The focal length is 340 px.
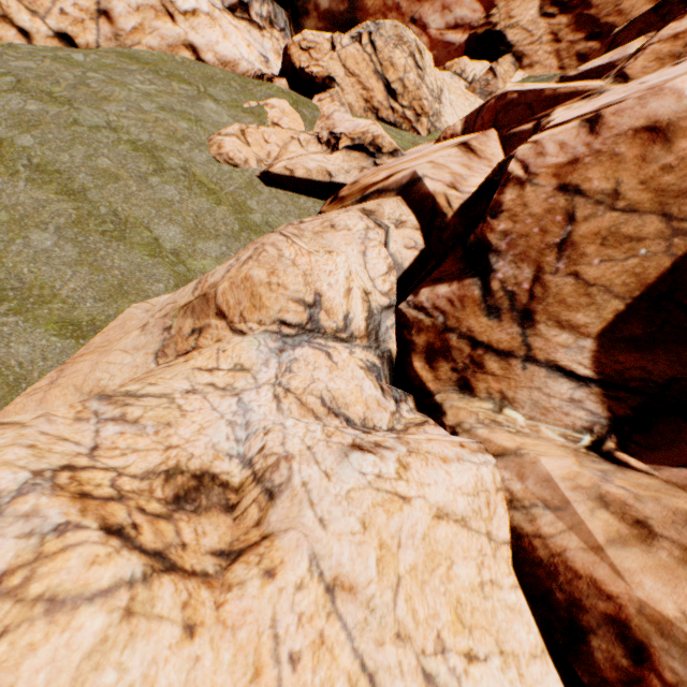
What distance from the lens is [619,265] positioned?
17.9ft

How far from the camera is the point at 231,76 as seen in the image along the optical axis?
17.5 m

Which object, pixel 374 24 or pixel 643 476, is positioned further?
pixel 374 24

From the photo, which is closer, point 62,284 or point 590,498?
point 590,498

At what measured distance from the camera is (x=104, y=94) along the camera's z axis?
13359mm

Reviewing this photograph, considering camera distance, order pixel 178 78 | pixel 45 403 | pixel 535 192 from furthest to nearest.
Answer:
1. pixel 178 78
2. pixel 45 403
3. pixel 535 192

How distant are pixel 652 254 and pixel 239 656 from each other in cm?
728

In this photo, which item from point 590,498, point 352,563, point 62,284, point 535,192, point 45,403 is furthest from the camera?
point 62,284

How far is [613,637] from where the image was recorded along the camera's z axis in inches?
135

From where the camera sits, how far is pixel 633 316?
5520 mm

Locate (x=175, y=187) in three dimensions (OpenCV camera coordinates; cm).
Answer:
(-554, -515, 1134)

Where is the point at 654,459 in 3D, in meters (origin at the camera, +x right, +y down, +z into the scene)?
(4.11, 1.54, 4.54)

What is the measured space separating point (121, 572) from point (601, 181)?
7.76m

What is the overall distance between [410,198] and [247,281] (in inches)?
227

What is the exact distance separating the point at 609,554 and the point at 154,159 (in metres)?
15.1

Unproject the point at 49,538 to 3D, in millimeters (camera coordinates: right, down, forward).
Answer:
(-1961, 1302, 2295)

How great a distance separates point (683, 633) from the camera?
3135mm

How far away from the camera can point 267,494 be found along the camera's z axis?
13.3 ft

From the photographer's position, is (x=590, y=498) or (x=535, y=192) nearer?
(x=590, y=498)

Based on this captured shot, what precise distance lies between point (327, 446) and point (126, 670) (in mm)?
2845

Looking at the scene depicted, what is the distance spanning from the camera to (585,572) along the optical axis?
371 centimetres

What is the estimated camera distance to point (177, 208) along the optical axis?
10.9m

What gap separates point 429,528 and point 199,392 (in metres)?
3.60
